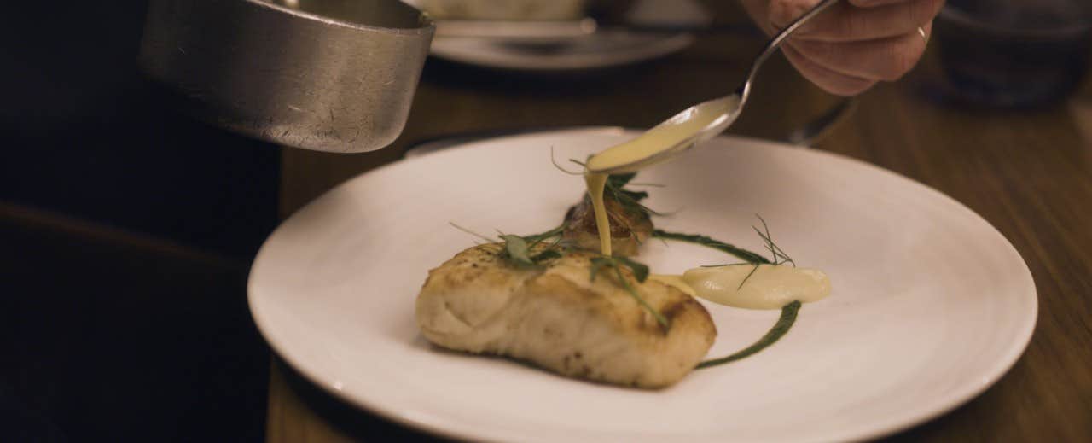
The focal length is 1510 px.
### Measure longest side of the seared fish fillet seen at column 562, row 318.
10.5 centimetres

